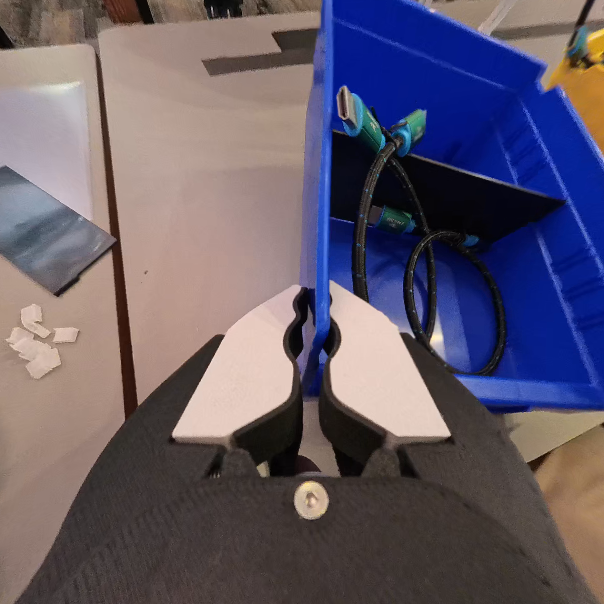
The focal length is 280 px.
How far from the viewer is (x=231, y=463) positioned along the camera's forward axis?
0.06 metres

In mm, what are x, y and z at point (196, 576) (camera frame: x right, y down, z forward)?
(-15, 40, 41)

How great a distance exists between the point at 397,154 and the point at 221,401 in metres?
0.19

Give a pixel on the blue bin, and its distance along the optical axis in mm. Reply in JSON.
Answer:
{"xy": [562, 299], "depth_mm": 195}

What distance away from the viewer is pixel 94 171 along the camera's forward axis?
0.34 metres

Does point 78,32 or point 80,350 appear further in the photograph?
point 78,32

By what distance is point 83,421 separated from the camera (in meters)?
0.21

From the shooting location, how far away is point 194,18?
2.08 m

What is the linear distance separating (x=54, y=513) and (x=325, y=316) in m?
0.23

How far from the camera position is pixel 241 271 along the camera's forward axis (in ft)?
0.87

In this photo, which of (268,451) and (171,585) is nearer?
(171,585)

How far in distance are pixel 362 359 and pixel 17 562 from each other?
0.839 feet

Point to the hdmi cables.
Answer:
[417, 263]

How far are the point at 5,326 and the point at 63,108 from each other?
0.32m

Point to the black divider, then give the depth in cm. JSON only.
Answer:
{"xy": [459, 199], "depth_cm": 21.3}

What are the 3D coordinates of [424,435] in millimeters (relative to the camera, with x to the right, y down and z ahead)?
(28, 31, 62)

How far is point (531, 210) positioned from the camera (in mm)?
214

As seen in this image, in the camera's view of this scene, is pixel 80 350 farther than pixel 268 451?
Yes

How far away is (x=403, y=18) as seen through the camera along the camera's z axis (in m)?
0.22

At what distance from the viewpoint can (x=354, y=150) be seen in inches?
7.33
